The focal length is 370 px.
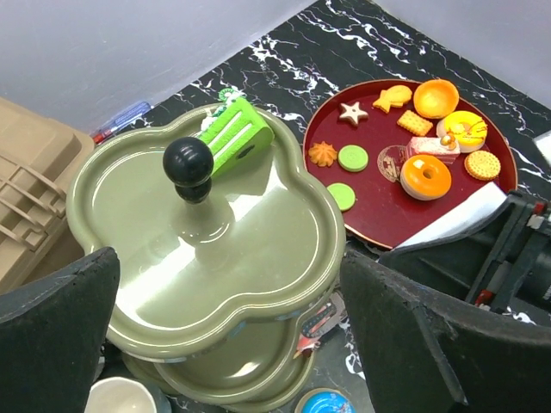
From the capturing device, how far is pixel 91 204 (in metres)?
0.265

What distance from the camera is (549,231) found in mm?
278

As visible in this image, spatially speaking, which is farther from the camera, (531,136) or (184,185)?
(531,136)

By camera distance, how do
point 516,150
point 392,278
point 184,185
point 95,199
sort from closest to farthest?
point 392,278 < point 184,185 < point 95,199 < point 516,150

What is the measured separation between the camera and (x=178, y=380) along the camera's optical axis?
312 millimetres

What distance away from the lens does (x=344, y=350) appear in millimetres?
464

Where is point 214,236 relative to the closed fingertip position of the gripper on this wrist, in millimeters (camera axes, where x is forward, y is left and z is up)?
(113, 24, -2)

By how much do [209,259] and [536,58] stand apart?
2.201ft

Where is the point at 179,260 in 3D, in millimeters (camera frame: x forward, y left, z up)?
(250, 66, -37)

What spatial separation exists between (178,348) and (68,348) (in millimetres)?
121

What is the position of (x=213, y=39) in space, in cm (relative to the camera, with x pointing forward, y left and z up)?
(64.6, 11.0, 29.4)

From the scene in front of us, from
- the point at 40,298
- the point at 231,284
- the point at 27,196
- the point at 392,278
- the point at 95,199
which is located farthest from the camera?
the point at 27,196

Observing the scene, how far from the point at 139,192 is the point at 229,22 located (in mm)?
487

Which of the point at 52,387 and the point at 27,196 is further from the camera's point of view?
the point at 27,196

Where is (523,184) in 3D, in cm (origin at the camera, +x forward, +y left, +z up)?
(58.5, -36.1, 3.2)

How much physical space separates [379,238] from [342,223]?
0.287 metres

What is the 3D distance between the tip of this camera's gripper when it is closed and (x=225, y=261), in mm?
107

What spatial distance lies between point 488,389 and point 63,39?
0.577 meters

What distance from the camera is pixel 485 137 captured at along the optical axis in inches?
23.00

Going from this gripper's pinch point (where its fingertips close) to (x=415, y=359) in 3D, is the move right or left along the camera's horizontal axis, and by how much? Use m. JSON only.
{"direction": "right", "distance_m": 0.052}

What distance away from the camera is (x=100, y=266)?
12.2 centimetres

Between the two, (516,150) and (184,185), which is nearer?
(184,185)

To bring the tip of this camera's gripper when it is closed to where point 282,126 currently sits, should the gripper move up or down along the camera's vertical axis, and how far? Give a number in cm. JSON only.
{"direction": "up", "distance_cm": 8.2}

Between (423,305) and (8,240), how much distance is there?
348mm

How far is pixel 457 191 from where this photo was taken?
0.571 metres

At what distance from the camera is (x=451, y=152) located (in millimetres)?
558

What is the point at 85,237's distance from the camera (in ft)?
0.815
